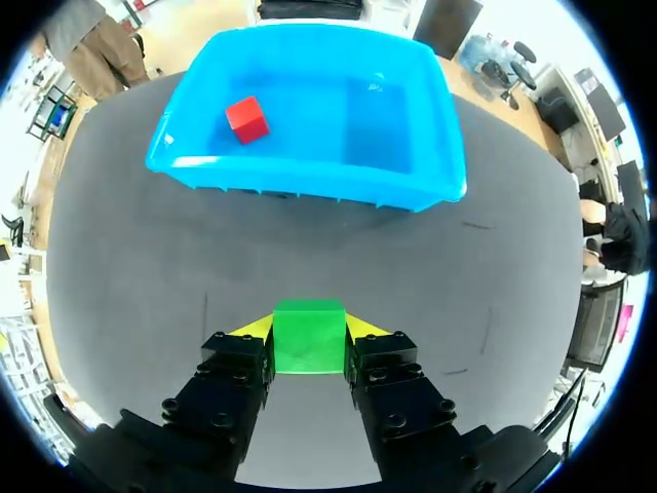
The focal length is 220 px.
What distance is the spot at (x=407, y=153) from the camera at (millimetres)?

About 188 millimetres

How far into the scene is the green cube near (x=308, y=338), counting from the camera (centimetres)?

About 9.7 centimetres

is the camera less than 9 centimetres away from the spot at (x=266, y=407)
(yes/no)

No

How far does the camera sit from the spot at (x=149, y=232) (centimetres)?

About 18.8 centimetres

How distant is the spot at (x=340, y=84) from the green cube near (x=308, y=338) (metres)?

About 0.242 metres

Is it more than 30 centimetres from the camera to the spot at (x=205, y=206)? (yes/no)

No

